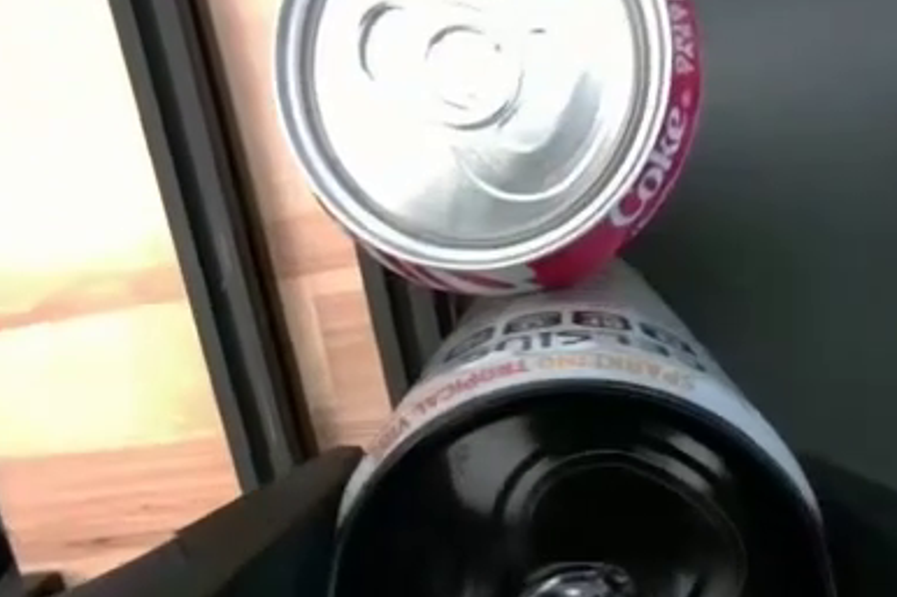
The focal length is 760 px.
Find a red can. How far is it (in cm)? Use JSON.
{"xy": [484, 105], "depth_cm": 9.8}
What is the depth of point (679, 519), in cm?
8.0
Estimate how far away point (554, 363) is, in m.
0.082
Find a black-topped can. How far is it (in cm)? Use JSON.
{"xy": [579, 595], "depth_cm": 8.0}
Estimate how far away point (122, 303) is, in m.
0.250
